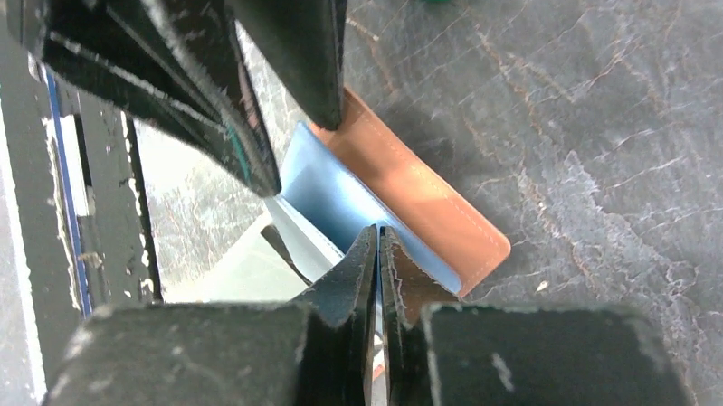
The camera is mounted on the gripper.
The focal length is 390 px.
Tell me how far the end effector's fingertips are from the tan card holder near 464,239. 34 millimeters
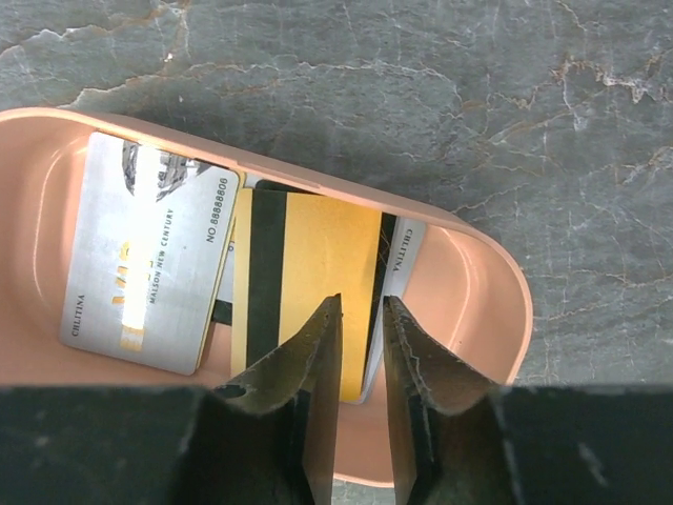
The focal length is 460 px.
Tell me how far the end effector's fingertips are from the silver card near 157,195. 86 millimeters
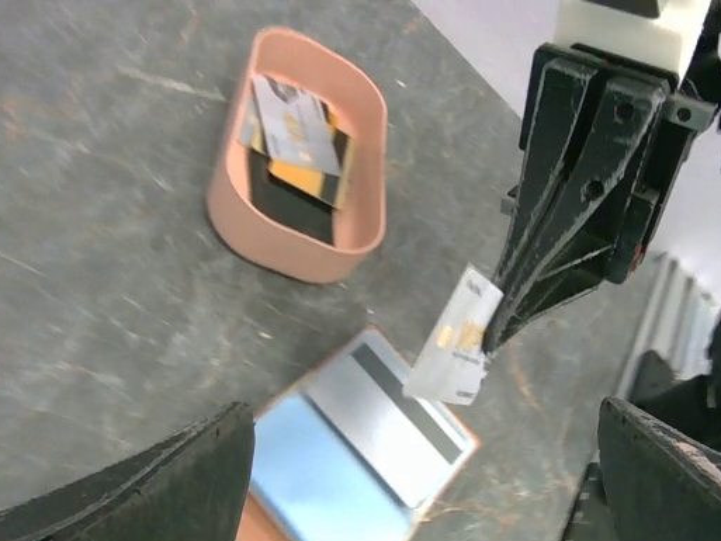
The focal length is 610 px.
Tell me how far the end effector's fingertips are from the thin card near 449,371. 114 millimeters
